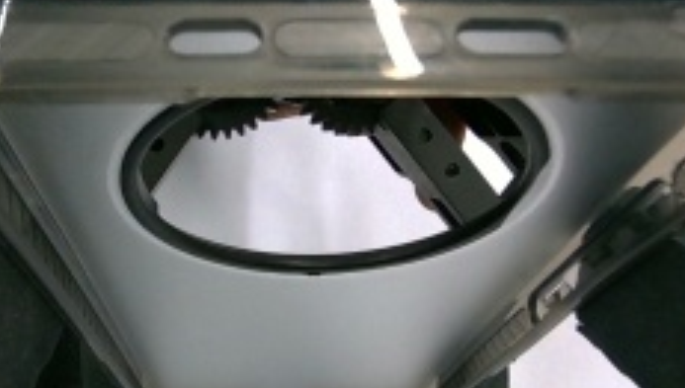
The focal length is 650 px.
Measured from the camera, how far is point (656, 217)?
2.89 inches

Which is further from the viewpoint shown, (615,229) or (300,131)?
(300,131)

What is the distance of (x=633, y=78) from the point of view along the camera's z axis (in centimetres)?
5.2

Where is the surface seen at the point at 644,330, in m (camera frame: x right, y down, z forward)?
(0.039, 0.017, 0.089)

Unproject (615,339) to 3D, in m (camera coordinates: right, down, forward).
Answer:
(0.037, 0.020, 0.094)

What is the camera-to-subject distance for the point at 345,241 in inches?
11.17

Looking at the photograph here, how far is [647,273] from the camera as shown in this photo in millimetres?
87

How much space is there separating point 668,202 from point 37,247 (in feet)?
0.23

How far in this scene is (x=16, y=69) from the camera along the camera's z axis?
0.152 feet

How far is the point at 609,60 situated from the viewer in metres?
0.05

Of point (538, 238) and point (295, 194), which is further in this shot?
point (295, 194)

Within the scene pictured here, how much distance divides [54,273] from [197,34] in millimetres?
42

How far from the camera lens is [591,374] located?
0.840ft

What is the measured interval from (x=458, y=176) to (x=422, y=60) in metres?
0.10

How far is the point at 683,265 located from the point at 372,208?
217mm

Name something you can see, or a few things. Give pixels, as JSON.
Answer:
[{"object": "translucent smoky-grey plastic phone case", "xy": [336, 321]}]

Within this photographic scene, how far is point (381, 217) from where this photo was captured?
11.54 inches
